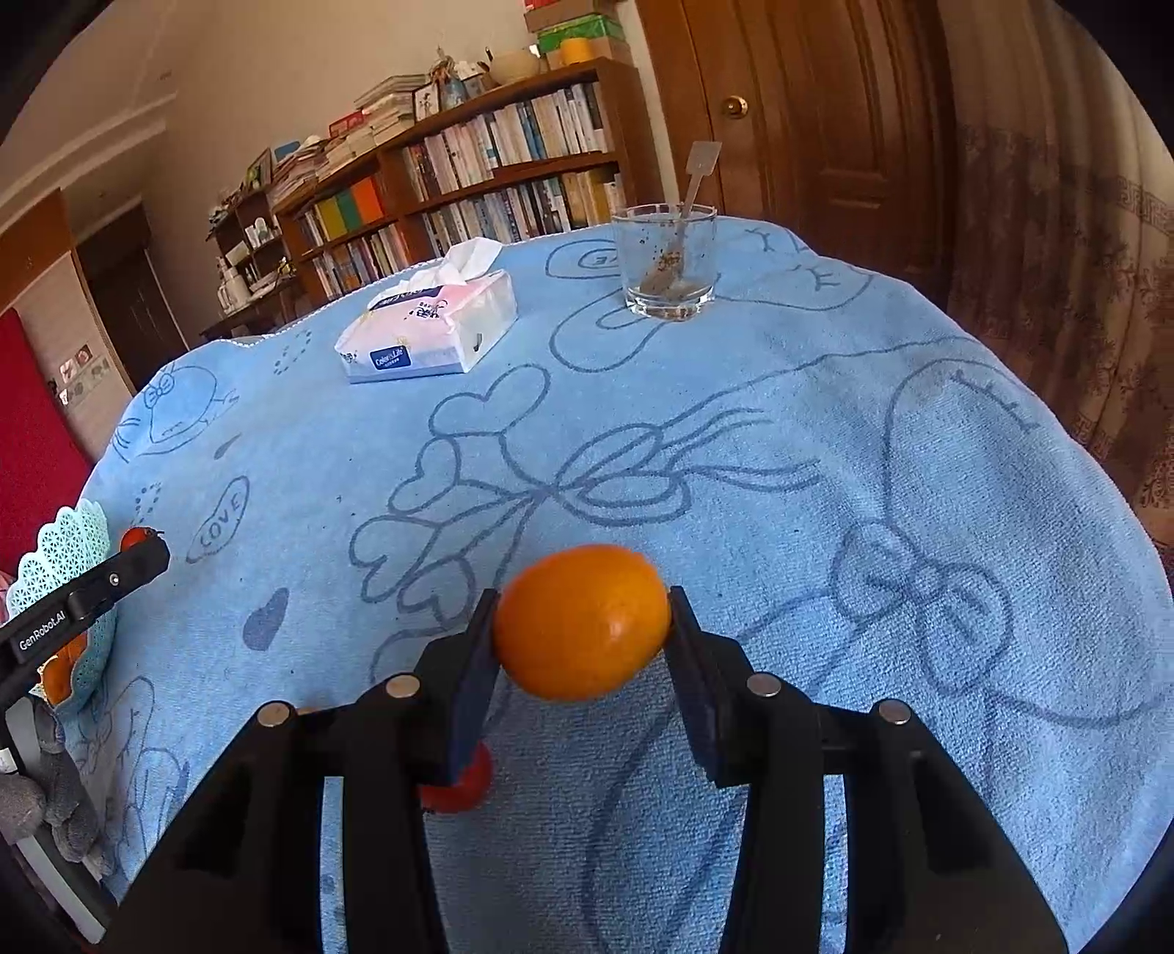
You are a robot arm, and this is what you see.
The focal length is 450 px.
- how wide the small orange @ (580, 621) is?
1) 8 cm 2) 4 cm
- 2
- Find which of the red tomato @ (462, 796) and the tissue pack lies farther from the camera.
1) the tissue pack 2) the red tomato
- 1
